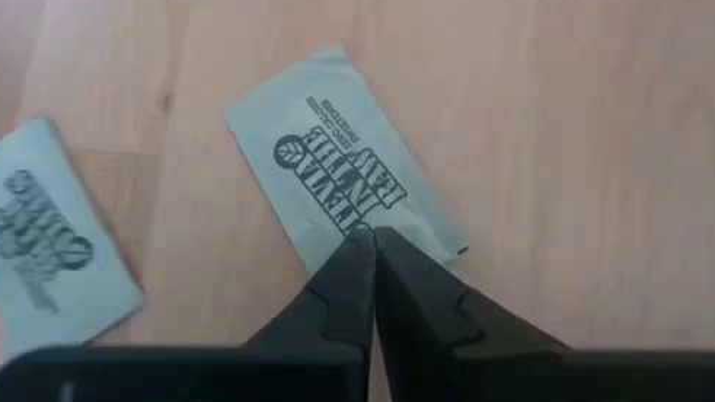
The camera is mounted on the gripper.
1. distance from the spot at pixel [235, 211] to the spot at pixel [168, 19]? [centimetres] Round it. Answer in a sentence.
Taking depth into account, the spot at pixel [235, 211] and the spot at pixel [168, 19] are 5cm apart.
2. So how far away from us is the spot at pixel [220, 38] in this picture? [centimetres] Round it. Answer in a sentence.
As far as I can tell, the spot at pixel [220, 38] is 11cm from the camera.
3. How much distance separates the camera from the spot at pixel [436, 44]? [centimetres] Round it. Answer in a sentence.
From the lens, the spot at pixel [436, 44] is about 11cm away.
4. Kindly provide the distance between the spot at pixel [473, 195] and the spot at pixel [436, 44]. [centimetres] Round it. Answer in a sentence.
The distance separating the spot at pixel [473, 195] and the spot at pixel [436, 44] is roughly 4cm.
